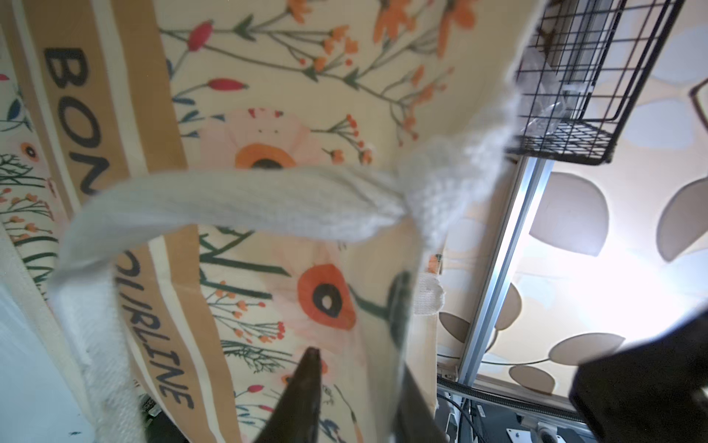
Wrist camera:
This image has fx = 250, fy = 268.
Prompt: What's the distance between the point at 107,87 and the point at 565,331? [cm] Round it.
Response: approx 61 cm

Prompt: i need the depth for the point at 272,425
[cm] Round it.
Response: The camera is 6 cm from the point at 272,425.

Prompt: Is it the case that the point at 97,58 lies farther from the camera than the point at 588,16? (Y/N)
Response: N

